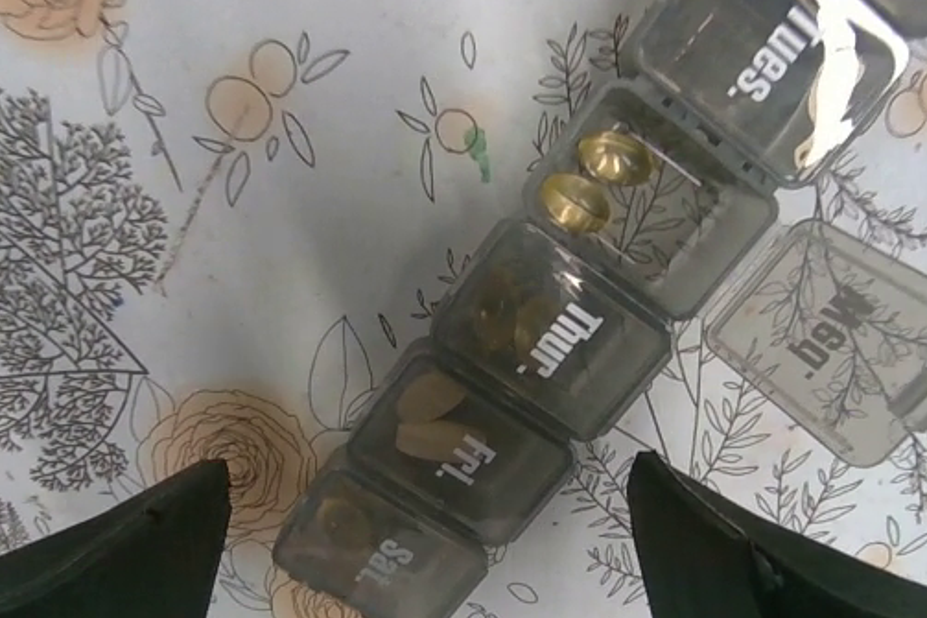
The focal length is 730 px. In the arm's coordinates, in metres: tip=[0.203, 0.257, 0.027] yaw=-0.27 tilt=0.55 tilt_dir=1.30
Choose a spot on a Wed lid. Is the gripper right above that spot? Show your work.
Wed lid: at (846, 336)
Going straight down, the gripper lands at: (428, 475)
Gap right in the image ≈ 0.089 m
Gap up in the image ≈ 0.026 m
Image right, in the arm's axes = (cos(yaw), sin(yaw)) = (cos(-0.27), sin(-0.27)) = (0.964, -0.267)
Image up, in the arm's axes = (-sin(yaw), cos(yaw)) = (0.267, 0.964)
Move = gap right × image right + gap up × image up = 0.089 × (0.964, -0.267) + 0.026 × (0.267, 0.964) = (0.093, 0.001) m
Target = tip + move = (0.203, 0.257) + (0.093, 0.001) = (0.296, 0.258) m
Distance to move = √(0.093² + 0.001²) = 0.093 m
Lined up (within 0.02 m)? 0.093 ≥ 0.02, so no
